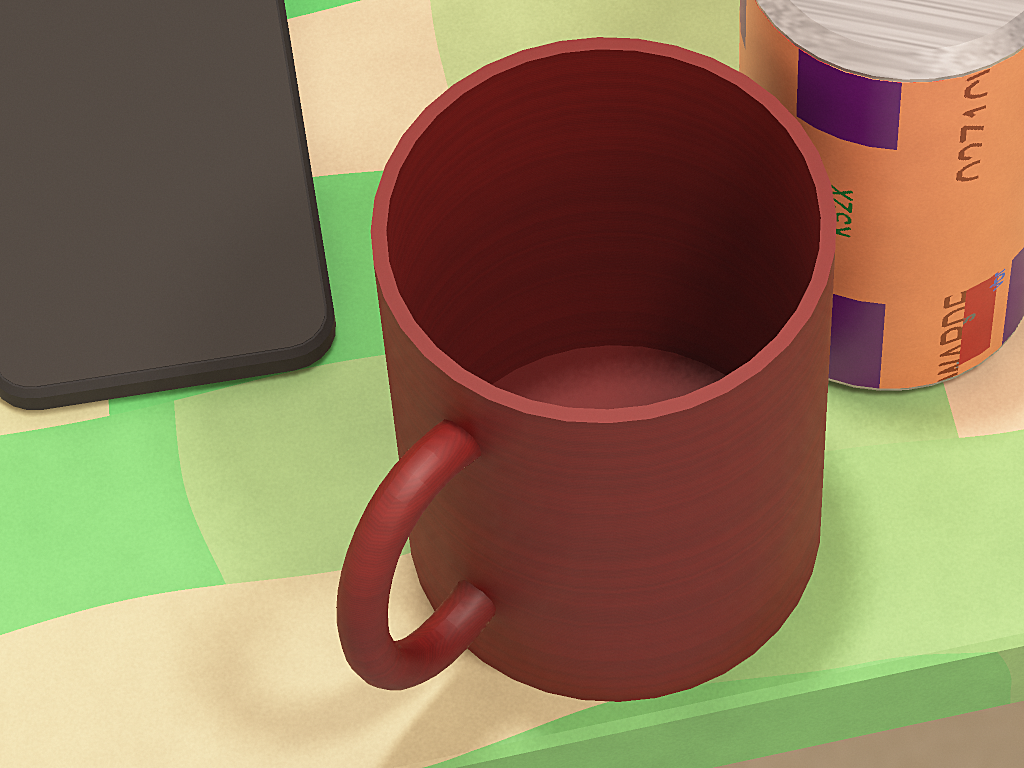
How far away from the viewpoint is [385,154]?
888 millimetres

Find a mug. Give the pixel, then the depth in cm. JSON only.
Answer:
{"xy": [597, 296], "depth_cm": 83.7}

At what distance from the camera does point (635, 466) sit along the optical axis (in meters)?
0.731

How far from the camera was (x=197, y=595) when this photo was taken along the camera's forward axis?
830 millimetres

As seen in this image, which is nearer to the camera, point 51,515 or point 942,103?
point 942,103

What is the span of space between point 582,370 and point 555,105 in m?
0.092

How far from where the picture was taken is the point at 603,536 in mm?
753

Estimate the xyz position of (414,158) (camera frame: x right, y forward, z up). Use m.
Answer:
(-0.019, 0.755, 0.044)

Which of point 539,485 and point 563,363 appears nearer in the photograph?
point 539,485

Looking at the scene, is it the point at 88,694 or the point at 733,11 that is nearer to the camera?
the point at 88,694

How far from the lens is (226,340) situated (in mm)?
854

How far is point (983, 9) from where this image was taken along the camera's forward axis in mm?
751

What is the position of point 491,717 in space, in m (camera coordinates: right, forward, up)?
(-0.004, 0.811, -0.070)

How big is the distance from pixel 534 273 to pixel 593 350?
3.6 cm

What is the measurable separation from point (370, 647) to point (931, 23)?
162 mm

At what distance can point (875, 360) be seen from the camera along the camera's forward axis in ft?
2.738

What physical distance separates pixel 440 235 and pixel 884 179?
9.0 centimetres

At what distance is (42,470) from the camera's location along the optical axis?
0.848 meters
